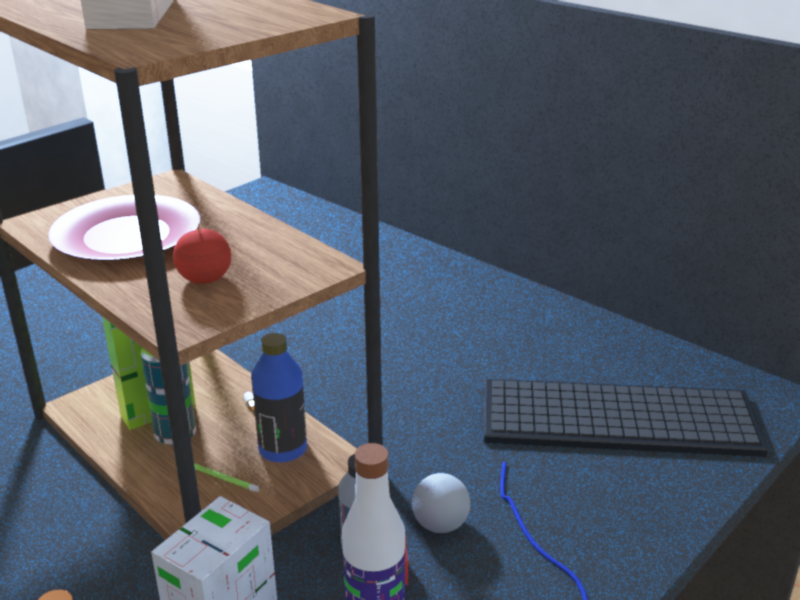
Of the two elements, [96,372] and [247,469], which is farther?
[96,372]

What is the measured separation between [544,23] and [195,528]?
904 mm

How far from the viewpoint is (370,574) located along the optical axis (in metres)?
0.899

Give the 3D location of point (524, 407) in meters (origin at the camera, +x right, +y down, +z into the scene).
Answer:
(0.167, 0.144, 1.281)

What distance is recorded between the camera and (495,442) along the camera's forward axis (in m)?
1.239

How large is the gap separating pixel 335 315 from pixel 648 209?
508 mm

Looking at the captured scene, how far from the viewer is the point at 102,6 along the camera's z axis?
0.860 metres

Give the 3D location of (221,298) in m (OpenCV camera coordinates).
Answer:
(-0.185, -0.002, 0.993)

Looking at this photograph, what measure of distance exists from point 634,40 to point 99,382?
883mm

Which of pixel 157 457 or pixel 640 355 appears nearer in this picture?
pixel 157 457

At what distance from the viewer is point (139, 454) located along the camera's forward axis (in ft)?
3.941

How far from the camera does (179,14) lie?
36.20 inches

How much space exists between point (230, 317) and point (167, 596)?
0.891 ft

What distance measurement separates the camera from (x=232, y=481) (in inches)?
45.22

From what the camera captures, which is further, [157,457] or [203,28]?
[157,457]

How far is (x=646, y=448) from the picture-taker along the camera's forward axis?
1223 mm

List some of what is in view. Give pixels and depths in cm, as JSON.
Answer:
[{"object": "ball", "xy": [441, 503], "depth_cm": 106.3}, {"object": "pencil", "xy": [227, 478], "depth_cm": 115.2}]

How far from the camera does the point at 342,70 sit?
1.738 m
